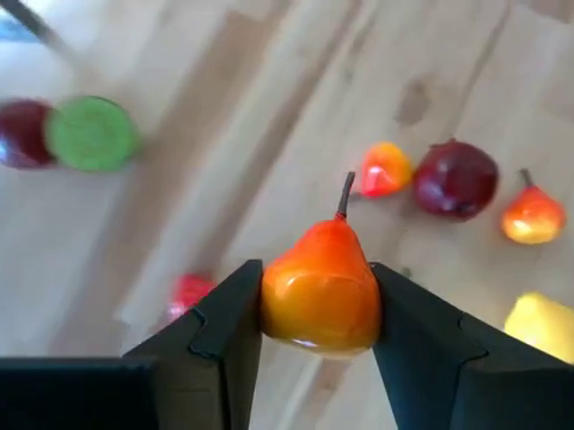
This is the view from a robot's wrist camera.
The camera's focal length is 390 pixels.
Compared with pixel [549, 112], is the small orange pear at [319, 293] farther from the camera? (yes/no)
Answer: no
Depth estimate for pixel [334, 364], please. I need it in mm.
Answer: approximately 243 mm
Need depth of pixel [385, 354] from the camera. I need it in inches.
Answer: approximately 3.4 in
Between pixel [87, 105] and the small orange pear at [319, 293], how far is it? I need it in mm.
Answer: approximately 222 mm
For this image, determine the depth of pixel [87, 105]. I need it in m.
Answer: approximately 0.237 m
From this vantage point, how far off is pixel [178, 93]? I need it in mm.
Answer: approximately 275 mm
